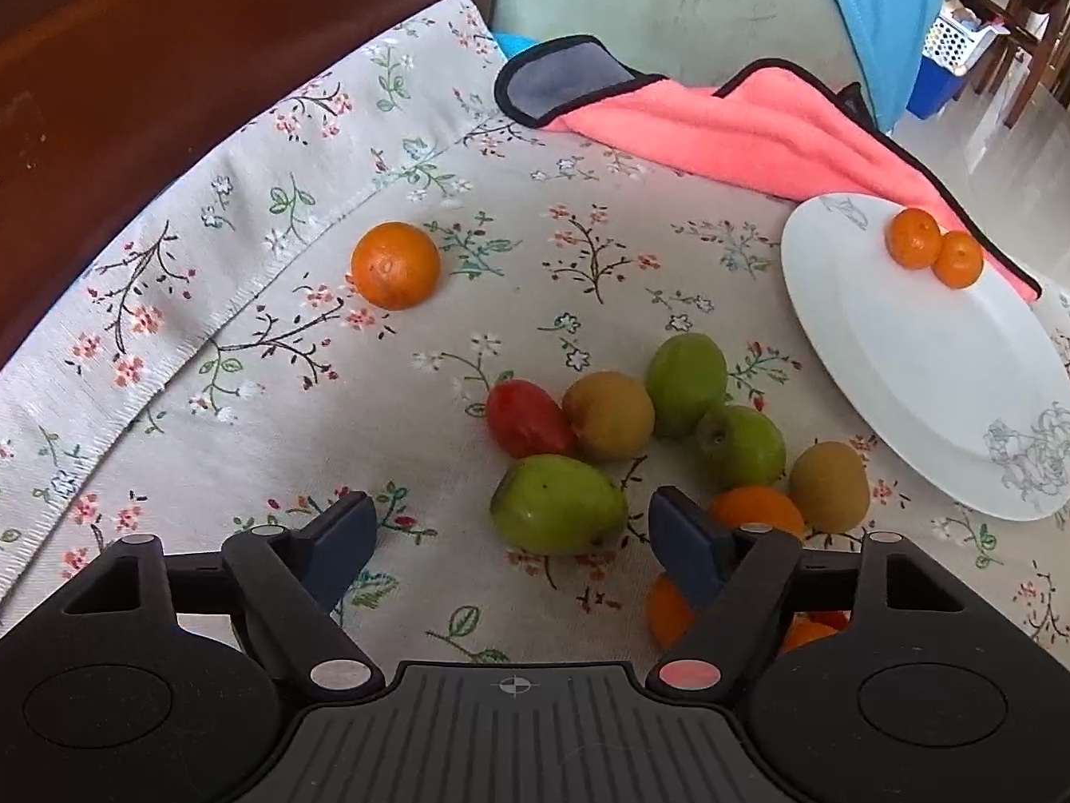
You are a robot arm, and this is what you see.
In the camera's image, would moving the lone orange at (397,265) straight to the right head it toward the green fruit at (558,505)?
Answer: yes
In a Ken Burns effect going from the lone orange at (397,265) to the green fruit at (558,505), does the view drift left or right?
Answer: right
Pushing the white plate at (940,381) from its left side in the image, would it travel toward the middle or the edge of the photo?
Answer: the edge
